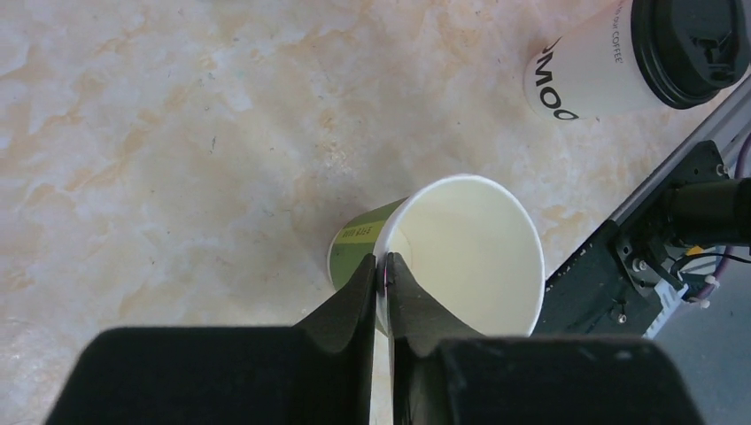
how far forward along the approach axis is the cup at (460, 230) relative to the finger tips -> Something like 4.4 cm.
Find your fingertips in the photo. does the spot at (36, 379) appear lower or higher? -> In the photo, the spot at (36, 379) appears lower than the fingertips.
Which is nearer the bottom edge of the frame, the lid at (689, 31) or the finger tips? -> The finger tips are closer to the bottom edge than the lid at (689, 31).
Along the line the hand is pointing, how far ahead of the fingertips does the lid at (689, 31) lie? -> The lid at (689, 31): 14.2 cm.
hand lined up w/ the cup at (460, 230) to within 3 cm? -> no
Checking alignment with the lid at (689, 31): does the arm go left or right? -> Right!
